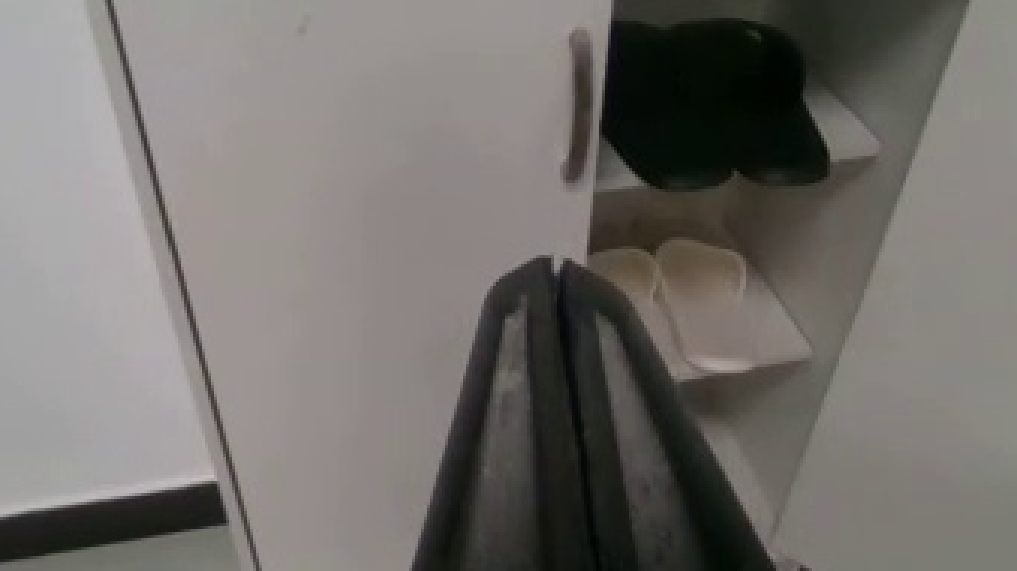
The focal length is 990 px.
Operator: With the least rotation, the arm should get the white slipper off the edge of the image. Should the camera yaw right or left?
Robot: left
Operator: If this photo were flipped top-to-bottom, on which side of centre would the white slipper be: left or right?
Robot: right
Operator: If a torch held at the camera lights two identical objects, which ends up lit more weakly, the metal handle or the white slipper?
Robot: the white slipper
